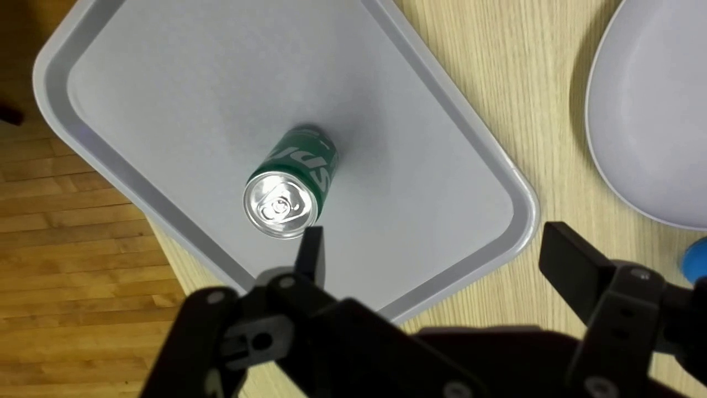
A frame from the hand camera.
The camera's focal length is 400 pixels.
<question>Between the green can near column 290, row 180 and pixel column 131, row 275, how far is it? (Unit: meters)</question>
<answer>1.361 m</answer>
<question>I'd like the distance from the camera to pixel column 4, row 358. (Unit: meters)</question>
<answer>1.623 m</answer>
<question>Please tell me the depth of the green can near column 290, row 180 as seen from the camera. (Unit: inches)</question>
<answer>10.8 in</answer>
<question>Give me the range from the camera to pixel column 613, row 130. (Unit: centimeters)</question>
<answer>34.1 cm</answer>
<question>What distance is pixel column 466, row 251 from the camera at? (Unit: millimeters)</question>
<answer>406 mm</answer>
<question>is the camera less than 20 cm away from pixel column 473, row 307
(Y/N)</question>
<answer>N</answer>
